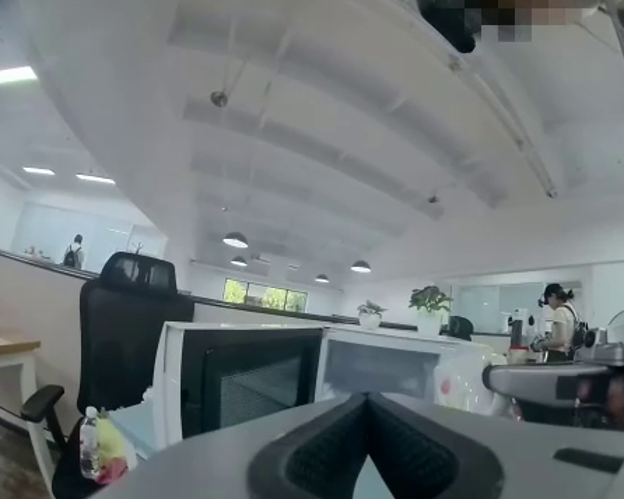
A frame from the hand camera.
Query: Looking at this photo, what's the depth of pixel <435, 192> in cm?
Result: 360 cm
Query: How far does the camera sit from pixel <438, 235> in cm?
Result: 421 cm
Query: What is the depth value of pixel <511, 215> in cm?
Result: 275 cm
